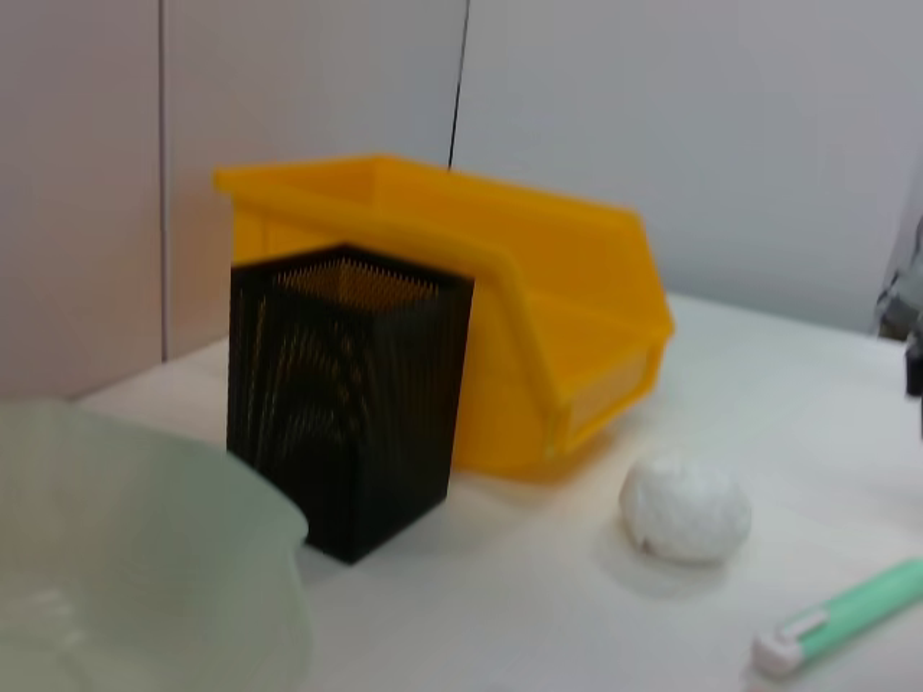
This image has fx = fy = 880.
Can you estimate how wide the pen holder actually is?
about 9.7 centimetres
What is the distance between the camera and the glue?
about 33.4 centimetres
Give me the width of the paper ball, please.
about 5.4 centimetres
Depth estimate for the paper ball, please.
about 36.2 centimetres
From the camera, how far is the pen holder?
about 32.8 centimetres
